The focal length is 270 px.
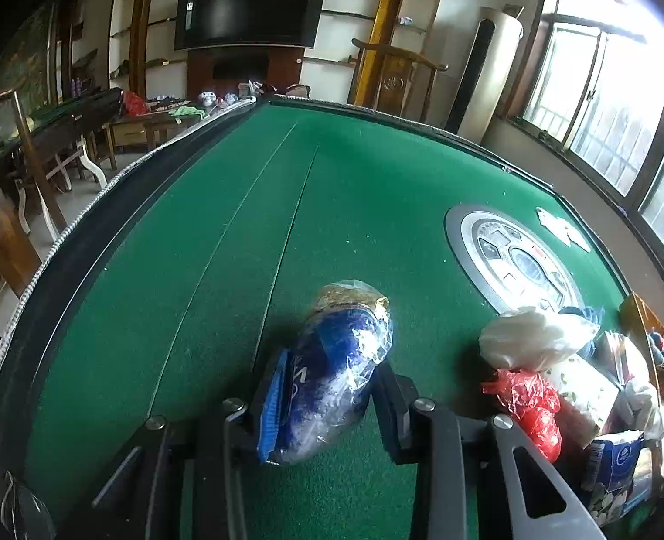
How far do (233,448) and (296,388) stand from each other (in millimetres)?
35

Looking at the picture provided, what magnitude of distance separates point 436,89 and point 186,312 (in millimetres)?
2448

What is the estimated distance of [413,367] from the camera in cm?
14.0

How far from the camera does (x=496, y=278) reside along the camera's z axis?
212mm

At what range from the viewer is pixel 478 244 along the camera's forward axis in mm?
245

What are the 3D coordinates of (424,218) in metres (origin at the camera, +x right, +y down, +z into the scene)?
(0.092, -0.052, 0.253)

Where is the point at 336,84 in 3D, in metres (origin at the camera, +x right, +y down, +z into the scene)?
(0.042, -1.584, 1.902)

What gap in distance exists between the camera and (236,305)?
14.6cm

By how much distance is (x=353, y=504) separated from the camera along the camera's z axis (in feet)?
0.28

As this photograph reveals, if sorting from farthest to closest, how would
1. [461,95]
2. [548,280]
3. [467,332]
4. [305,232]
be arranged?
[461,95] > [548,280] > [305,232] > [467,332]

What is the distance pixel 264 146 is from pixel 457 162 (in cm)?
34.1

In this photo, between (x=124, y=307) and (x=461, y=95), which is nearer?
(x=124, y=307)

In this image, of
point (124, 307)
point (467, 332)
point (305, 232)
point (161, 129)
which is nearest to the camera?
point (124, 307)

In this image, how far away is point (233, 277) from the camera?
15.9 cm

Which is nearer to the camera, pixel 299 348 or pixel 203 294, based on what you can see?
pixel 299 348

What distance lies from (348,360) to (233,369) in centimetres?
6.4

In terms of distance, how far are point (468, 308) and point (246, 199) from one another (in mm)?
200

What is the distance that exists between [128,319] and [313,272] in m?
0.12

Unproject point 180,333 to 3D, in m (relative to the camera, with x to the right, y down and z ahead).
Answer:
(-0.082, 0.034, 0.126)

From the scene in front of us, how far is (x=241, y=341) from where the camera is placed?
0.13 meters

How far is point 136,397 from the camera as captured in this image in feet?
0.31

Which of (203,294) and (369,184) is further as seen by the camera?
(369,184)

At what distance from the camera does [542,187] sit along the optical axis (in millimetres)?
548
